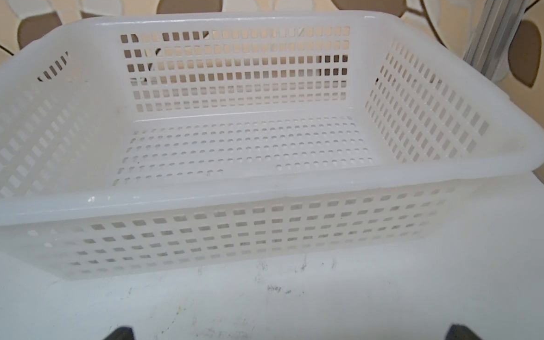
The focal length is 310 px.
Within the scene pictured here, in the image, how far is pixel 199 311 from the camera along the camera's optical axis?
208 mm

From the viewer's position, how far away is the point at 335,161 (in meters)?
0.32

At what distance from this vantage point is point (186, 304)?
0.21 meters

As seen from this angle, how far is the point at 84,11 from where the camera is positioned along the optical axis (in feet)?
1.47

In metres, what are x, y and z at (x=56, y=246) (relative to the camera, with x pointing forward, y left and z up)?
(0.181, 0.119, -0.040)

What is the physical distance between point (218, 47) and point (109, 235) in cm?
23.5

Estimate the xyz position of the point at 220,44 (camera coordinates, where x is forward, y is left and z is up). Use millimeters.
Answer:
(334, 53, 125)

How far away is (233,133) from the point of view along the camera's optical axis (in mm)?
359

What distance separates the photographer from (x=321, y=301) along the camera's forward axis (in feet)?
0.68

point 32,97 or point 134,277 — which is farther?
point 32,97

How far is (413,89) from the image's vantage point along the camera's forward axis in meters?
0.28

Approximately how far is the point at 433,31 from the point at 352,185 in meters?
0.41

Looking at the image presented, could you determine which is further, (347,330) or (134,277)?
(134,277)

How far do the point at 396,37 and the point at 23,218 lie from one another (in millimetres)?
316

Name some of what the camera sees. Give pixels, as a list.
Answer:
- white perforated basket (171, 191)

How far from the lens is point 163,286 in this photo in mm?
223

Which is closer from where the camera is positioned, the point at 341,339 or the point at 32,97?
the point at 341,339

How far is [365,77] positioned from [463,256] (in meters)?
0.21
